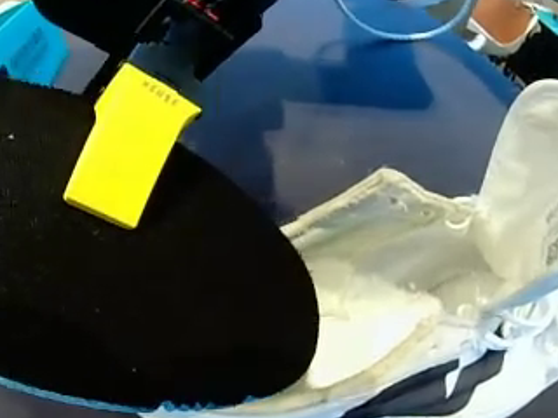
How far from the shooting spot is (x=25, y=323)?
61mm

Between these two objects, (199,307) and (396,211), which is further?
(396,211)

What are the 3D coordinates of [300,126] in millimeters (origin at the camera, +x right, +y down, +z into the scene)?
(20, -79, 343)

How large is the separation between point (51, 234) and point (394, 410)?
137 mm

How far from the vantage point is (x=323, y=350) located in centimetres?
17.3

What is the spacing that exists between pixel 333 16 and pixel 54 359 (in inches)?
24.44

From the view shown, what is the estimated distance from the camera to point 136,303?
81 millimetres

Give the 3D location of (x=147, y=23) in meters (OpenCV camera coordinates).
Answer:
(-0.050, -0.076, 0.127)

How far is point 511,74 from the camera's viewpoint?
1725 millimetres

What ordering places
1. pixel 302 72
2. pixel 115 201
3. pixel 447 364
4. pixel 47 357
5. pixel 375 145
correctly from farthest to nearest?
1. pixel 302 72
2. pixel 375 145
3. pixel 447 364
4. pixel 115 201
5. pixel 47 357

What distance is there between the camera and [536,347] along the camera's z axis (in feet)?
0.457

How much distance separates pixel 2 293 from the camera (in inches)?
2.40

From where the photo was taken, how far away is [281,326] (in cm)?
10.3

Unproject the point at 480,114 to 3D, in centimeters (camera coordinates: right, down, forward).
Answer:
(22.4, -12.0, 36.8)

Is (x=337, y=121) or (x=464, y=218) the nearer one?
(x=464, y=218)

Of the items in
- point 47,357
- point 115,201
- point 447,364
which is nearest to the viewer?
point 47,357

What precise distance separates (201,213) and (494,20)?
6.039ft

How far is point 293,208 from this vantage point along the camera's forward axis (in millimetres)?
275

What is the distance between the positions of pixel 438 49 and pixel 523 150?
452mm

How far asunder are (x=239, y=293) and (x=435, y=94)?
1.245 ft

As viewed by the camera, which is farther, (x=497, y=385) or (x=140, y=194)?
(x=497, y=385)

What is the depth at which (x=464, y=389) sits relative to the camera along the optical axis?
0.133 metres

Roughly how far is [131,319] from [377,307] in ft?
0.471
